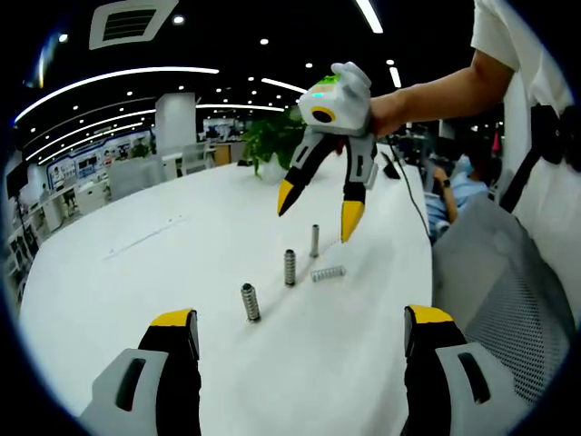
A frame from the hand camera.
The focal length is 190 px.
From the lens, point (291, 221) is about 46 cm away.
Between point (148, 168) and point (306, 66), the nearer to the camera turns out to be point (148, 168).
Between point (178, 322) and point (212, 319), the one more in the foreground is point (178, 322).
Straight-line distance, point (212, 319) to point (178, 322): 16 cm.
